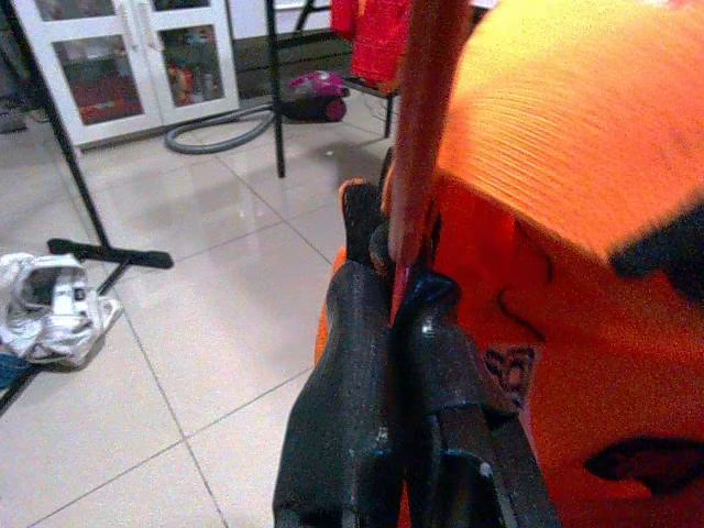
When the spot at pixel (x=129, y=30) and the spot at pixel (x=120, y=260) are compared by distance to the camera, the closer is the spot at pixel (x=120, y=260).
The distance between the camera and the spot at pixel (x=56, y=426) comes out to 879 mm.
The front-to-back separation from the spot at pixel (x=257, y=399) back to the spot at pixel (x=123, y=64) is 624 mm.
